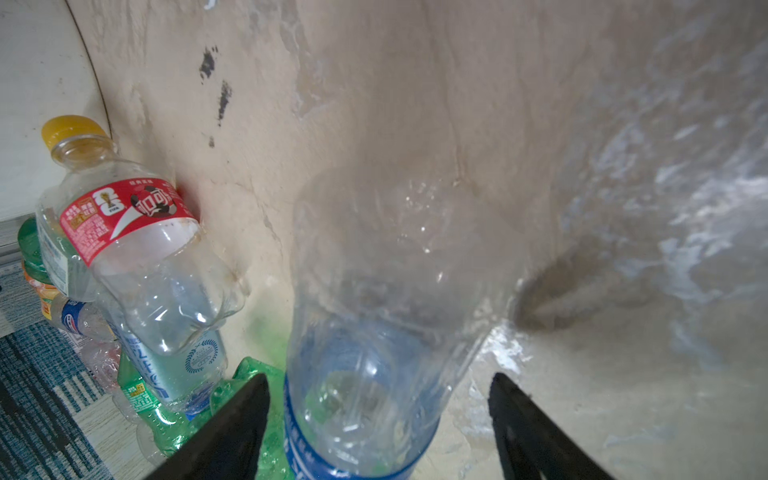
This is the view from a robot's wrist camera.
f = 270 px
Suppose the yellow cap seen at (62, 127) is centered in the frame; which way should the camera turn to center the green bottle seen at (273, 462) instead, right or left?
right

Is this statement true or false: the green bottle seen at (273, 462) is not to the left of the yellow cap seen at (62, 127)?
true

